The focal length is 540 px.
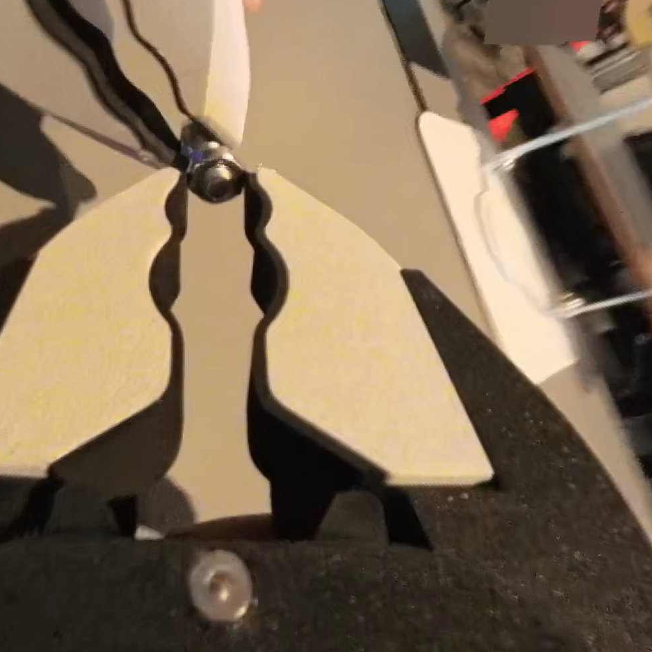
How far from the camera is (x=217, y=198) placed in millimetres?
129

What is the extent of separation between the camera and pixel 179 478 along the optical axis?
0.188m

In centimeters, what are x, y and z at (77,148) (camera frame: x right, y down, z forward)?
(-9.3, -6.6, 17.8)

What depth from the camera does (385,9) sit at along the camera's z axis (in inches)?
18.64

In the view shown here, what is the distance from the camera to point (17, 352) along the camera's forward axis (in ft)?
0.232

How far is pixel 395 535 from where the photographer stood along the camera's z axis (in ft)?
0.234

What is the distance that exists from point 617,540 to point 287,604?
0.119ft

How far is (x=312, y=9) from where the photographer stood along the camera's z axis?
0.359 m

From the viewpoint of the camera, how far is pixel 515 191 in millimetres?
571

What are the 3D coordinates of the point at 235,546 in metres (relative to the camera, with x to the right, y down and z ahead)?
(-0.010, 0.020, 0.057)

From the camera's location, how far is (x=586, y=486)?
7.3cm

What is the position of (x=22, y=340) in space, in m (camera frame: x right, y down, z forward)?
(-0.044, 0.002, 0.072)

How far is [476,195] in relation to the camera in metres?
0.484
